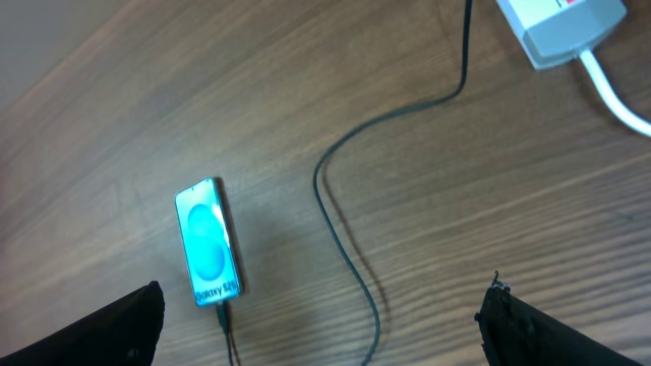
farther of the point at column 185, row 337 and the point at column 587, row 208: point at column 185, row 337
the point at column 170, row 85 range from camera (cm): 47
farther one between the point at column 79, row 67 and the point at column 614, row 202: point at column 79, row 67
far object the point at column 267, row 224 vs the point at column 421, row 114: point at column 267, row 224
